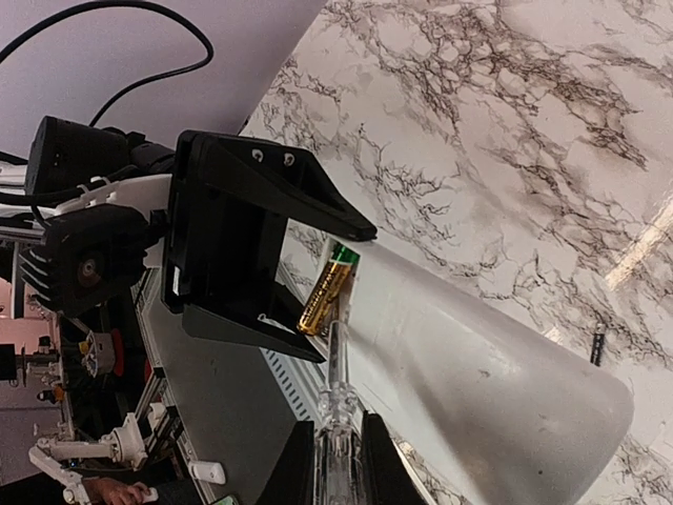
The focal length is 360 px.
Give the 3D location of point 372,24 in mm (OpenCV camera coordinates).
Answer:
(65, -327, 455)

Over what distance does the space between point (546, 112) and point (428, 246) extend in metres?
0.189

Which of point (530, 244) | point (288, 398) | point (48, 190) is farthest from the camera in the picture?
point (288, 398)

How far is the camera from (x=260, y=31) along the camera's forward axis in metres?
0.572

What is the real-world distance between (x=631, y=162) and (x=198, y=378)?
76.5cm

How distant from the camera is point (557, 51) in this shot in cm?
28.3

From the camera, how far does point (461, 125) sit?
14.11 inches

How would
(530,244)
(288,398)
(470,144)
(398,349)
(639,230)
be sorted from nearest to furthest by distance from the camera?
(398,349), (639,230), (530,244), (470,144), (288,398)

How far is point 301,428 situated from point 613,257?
0.304 metres

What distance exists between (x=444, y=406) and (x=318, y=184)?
0.380 feet

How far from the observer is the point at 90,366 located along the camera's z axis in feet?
6.445

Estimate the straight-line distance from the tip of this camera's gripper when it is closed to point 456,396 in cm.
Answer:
5.5

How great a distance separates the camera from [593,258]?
26.0 cm

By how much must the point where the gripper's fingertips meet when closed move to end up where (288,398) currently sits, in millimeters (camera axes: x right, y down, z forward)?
(-59, 163, 400)

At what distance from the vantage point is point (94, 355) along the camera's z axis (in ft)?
6.328

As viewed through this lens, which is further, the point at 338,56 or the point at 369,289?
the point at 338,56

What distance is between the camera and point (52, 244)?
0.328 feet

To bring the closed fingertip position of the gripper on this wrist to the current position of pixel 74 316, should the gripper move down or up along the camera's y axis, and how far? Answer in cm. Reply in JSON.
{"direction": "up", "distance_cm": 2.6}

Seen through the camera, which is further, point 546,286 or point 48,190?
point 546,286

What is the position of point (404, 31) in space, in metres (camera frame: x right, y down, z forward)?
(0.102, -0.292, 0.417)

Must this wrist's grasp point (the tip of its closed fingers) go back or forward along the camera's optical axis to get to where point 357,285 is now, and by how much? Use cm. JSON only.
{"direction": "forward", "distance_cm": 5.3}

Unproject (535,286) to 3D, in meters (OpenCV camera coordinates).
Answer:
(0.190, 0.034, 0.295)

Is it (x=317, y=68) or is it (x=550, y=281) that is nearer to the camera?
(x=550, y=281)

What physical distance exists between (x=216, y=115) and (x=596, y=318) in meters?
0.694

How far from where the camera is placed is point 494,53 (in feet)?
1.090

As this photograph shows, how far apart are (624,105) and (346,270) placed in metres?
0.316

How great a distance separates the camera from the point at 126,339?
7.279ft
